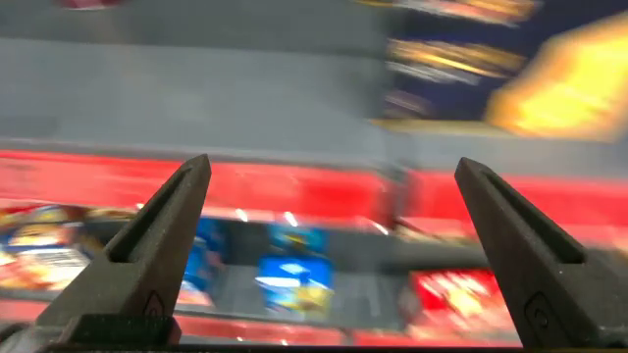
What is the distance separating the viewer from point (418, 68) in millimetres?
207

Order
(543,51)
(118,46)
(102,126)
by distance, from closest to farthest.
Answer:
(543,51)
(102,126)
(118,46)

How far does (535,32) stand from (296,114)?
0.16 m

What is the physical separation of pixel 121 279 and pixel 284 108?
0.21 meters

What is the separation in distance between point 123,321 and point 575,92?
0.27 metres

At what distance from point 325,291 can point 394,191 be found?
293 millimetres

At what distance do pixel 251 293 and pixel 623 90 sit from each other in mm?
549

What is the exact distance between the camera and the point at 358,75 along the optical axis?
0.29 m

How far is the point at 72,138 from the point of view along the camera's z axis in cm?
24.0

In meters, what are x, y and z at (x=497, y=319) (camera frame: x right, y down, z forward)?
(0.274, 0.212, 0.469)

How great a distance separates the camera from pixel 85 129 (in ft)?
0.81

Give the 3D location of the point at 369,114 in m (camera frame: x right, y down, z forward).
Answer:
(0.045, -0.049, 0.254)

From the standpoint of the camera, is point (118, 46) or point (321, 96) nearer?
point (321, 96)

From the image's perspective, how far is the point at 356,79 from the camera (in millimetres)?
283

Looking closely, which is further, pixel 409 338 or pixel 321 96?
pixel 409 338

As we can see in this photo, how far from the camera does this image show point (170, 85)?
0.28 meters

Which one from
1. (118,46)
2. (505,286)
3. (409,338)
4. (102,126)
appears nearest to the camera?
(505,286)

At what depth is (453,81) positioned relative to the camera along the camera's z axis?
0.21m

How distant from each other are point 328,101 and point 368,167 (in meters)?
0.07

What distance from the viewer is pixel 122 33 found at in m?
0.34

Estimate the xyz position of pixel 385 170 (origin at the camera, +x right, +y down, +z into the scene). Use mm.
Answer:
(51, -4, 224)

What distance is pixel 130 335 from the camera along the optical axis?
0.06 meters
